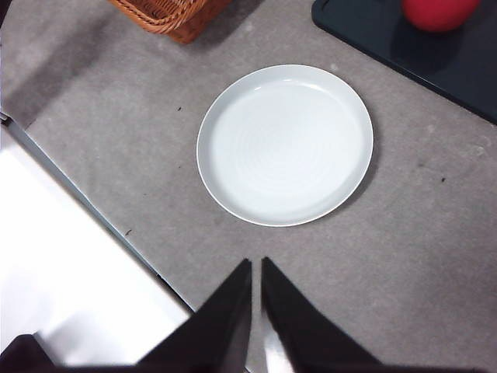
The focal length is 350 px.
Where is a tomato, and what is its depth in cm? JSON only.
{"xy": [436, 12], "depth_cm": 34.2}
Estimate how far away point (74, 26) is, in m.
0.51
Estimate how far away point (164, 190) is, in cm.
39.7
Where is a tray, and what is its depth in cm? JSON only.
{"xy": [419, 54], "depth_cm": 38.0}
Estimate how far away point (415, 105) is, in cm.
36.8
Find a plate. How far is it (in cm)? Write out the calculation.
Location: (285, 144)
Edge pixels: (196, 145), (373, 145)
Apparent span = 373 - 196 = 177 px
Physical span ≈ 18.5 cm
Distance from the camera = focal length × physical span / apparent span = 350 × 18.5 / 177 = 36.6 cm
